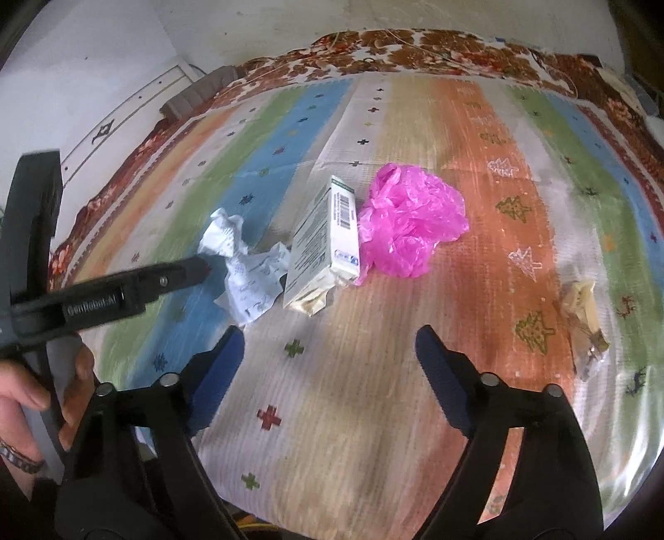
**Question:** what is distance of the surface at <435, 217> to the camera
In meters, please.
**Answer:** 0.179 meters

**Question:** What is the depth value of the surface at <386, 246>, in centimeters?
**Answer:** 18.2 centimeters

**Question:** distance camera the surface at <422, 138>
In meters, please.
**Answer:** 0.316 meters

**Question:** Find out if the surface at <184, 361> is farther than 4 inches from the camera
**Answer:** Yes

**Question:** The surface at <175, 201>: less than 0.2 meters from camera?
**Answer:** No

